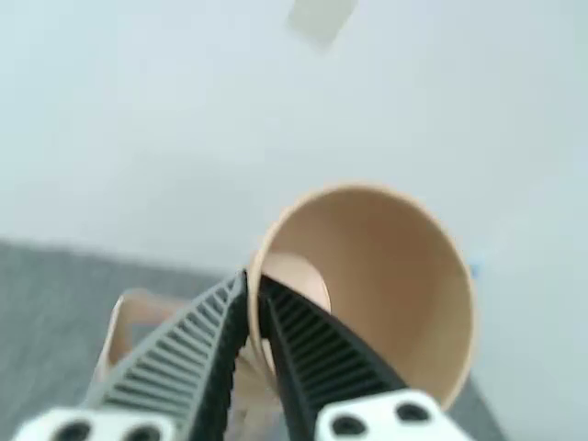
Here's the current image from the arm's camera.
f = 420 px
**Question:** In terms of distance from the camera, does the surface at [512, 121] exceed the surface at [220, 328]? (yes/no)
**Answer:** Yes

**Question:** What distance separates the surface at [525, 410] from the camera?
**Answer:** 64.4cm

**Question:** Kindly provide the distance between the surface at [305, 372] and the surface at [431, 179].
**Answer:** 62.1cm

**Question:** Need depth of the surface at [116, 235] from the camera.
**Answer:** 58.0cm

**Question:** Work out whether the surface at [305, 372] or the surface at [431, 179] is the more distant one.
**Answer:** The surface at [431, 179]

